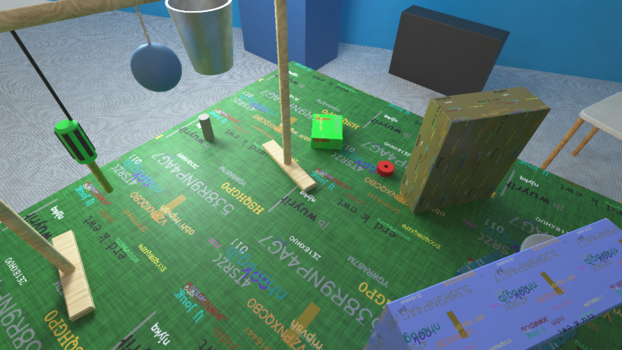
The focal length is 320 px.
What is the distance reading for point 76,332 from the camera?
0.444 m

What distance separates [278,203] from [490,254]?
35.7 cm

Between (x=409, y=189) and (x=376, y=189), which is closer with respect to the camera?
(x=409, y=189)

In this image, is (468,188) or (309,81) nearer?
(468,188)

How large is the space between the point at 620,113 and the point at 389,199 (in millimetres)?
1743

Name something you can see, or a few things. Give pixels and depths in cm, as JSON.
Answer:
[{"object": "box", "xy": [468, 146], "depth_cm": 48.5}, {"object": "ball", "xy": [156, 67], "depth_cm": 36.4}, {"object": "gear", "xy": [385, 169], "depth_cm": 65.0}, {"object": "cup", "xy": [205, 32], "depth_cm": 38.4}]

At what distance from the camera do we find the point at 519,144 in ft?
1.683

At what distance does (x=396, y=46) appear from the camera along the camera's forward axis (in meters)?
2.527

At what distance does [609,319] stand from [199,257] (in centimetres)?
63.1

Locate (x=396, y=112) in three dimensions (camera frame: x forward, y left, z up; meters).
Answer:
(0.809, -0.216, 0.159)

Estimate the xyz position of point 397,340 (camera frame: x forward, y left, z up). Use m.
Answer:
(0.195, -0.053, -0.101)

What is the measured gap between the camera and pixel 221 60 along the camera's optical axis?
0.421 metres

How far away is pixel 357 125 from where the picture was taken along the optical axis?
769mm

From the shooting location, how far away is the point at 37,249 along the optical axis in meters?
0.431

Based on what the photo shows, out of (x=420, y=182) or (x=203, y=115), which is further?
(x=203, y=115)

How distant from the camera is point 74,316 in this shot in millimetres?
448

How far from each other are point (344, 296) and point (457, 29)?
226.2 cm

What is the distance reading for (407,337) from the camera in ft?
0.603
